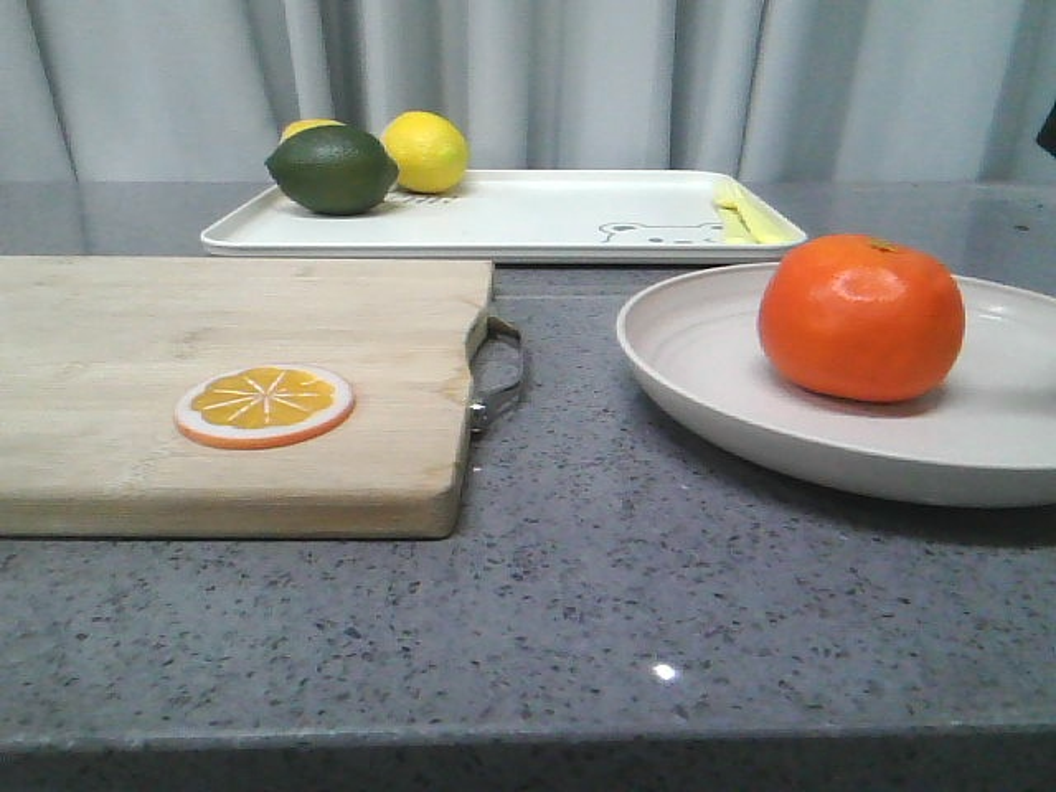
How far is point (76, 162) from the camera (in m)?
0.745
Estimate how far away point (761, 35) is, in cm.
72.1
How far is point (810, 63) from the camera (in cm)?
73.9
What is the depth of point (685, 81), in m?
0.770
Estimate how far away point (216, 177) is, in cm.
75.1
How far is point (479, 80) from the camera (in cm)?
72.7
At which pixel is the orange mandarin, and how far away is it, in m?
(847, 315), 0.280 m
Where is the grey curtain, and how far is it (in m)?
(93, 91), 0.738 m
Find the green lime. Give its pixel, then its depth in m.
(329, 170), 0.572 m
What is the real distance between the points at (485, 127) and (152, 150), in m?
0.310
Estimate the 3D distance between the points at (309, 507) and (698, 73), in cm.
65.7
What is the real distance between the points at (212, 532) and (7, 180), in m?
0.682
